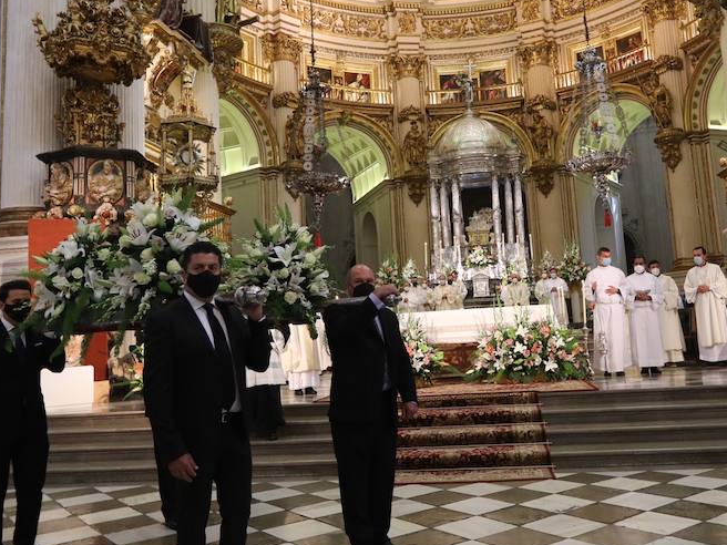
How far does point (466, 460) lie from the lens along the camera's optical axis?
6.88 meters

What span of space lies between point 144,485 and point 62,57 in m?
6.93

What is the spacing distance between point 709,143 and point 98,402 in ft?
56.1

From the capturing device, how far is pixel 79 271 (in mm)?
5101

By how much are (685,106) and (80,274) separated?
18.8 metres

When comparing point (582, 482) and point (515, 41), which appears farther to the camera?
point (515, 41)

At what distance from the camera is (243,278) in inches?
209

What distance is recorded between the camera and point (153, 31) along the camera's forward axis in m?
14.2

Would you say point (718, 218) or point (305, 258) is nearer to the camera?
point (305, 258)

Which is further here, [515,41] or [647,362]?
[515,41]

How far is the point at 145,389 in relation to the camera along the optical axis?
3499mm

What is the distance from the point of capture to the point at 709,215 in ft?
63.9

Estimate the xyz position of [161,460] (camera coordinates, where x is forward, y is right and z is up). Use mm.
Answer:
(3937, -1025, -952)

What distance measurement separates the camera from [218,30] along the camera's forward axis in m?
17.8

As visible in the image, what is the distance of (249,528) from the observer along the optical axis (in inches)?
213

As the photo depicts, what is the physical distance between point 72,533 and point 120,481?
204 cm

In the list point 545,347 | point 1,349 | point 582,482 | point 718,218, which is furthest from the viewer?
point 718,218

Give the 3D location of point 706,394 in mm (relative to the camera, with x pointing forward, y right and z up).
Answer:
(7459, 3517, -1242)

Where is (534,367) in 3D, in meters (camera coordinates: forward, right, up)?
(9.07, 2.12, -1.15)

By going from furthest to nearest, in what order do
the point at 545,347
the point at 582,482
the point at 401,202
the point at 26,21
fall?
the point at 401,202 → the point at 26,21 → the point at 545,347 → the point at 582,482

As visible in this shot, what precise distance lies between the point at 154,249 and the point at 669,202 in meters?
18.9

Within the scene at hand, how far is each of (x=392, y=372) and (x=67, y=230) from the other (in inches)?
289

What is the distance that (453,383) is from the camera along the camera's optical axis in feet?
31.2
